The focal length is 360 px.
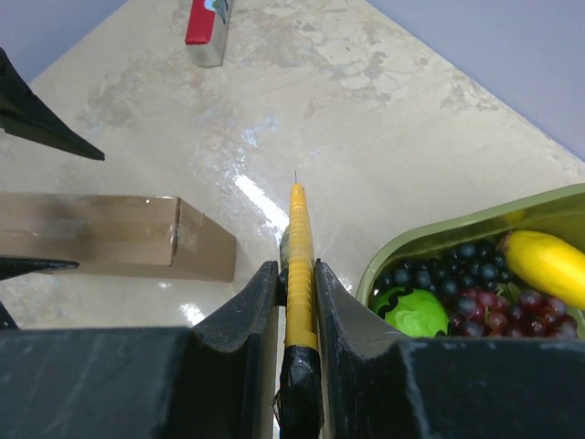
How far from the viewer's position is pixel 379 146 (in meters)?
0.500

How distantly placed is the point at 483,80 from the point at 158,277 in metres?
0.525

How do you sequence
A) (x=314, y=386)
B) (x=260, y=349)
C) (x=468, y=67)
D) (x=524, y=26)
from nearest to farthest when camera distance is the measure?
(x=260, y=349), (x=314, y=386), (x=524, y=26), (x=468, y=67)

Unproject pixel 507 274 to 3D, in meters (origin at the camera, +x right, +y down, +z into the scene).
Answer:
(0.219, 0.053, 0.376)

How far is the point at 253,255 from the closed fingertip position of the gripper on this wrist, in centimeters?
34.0

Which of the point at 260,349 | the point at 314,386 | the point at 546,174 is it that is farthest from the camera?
the point at 546,174

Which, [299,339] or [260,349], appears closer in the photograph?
[260,349]

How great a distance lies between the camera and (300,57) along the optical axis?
0.546 metres

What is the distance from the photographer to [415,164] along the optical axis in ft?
1.605

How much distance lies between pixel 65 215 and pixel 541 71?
0.538 meters

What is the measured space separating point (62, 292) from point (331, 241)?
0.383m

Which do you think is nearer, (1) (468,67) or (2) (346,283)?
(2) (346,283)

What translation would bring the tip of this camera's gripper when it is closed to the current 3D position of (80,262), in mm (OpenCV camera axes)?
(-189, 14, 160)

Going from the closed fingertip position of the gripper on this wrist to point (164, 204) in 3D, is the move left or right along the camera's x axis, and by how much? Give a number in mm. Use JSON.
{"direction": "left", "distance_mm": 116}

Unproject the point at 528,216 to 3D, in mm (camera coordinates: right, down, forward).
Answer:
(223, -8, 347)

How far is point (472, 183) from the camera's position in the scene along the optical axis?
0.475m

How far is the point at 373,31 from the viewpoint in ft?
1.781

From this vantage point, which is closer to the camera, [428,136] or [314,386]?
[314,386]

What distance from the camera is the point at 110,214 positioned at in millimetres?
314

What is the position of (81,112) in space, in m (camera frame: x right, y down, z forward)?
(-0.346, -0.178, 0.564)

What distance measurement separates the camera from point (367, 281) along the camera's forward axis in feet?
0.966

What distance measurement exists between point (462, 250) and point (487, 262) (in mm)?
28

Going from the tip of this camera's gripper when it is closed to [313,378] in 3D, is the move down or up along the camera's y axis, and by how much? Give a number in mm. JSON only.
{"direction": "down", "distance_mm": 24}

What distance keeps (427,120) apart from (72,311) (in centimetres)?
56.0

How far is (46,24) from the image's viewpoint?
567mm

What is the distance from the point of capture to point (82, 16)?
23.31 inches

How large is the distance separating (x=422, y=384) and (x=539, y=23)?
0.490m
